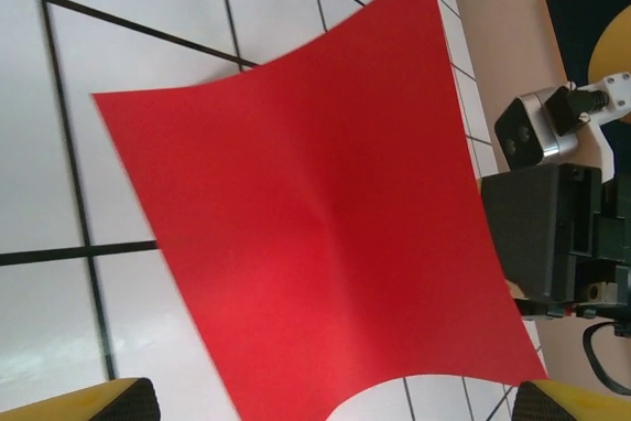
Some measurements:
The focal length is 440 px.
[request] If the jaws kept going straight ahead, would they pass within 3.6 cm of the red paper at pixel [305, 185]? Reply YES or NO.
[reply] YES.
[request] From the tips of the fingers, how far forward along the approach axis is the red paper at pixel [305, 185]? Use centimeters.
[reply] 15.5
